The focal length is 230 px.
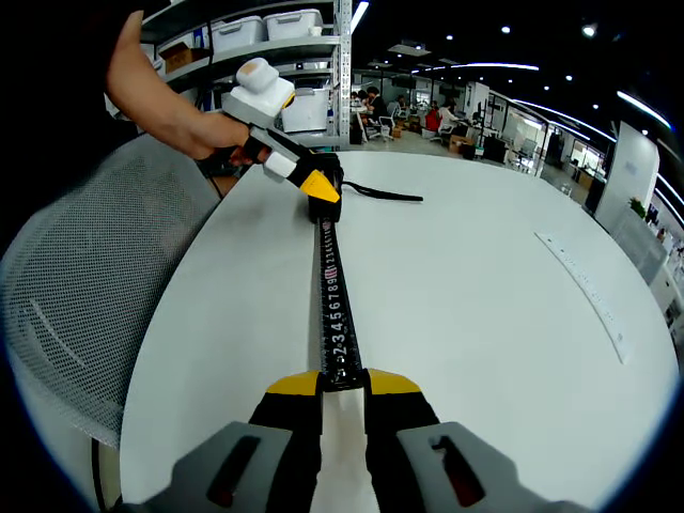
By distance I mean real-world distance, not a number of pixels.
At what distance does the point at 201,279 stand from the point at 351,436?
0.720 ft

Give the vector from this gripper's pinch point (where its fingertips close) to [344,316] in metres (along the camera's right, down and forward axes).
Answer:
(-0.005, -0.026, 0.026)

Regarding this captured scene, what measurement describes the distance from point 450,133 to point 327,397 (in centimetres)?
530.6

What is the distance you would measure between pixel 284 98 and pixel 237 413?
299mm

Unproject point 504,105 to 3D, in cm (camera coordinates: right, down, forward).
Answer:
(398.5, -399.3, 351.6)

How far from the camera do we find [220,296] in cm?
20.4

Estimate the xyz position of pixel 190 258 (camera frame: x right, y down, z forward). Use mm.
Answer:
(-205, -8, 247)

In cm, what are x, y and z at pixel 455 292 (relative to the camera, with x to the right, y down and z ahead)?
(11.3, 2.9, 21.2)

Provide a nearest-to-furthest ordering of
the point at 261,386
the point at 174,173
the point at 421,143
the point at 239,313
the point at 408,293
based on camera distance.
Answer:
the point at 261,386 < the point at 239,313 < the point at 408,293 < the point at 174,173 < the point at 421,143

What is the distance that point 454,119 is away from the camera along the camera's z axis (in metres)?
3.730

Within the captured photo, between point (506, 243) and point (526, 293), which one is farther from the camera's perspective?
point (506, 243)

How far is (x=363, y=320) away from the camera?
18.9 cm

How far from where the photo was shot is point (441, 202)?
0.365 m

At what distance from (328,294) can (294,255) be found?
9.6 centimetres

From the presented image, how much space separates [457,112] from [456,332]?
235.31 inches

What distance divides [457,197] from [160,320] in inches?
19.87

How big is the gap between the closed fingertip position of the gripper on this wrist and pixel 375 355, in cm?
4.3

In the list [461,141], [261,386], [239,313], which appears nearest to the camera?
[261,386]

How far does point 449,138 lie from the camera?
3875mm

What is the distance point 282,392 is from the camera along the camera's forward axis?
0.260 ft

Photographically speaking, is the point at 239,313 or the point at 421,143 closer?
the point at 239,313

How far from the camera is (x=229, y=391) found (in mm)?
134

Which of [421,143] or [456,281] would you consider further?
[421,143]

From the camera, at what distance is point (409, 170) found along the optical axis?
493mm

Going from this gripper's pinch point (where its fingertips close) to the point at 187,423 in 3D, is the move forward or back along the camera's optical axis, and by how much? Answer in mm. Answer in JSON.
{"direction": "back", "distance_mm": 20}

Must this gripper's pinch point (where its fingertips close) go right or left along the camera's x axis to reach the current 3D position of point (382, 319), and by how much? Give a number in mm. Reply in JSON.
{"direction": "right", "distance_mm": 27}

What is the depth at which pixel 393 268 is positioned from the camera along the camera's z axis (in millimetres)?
237
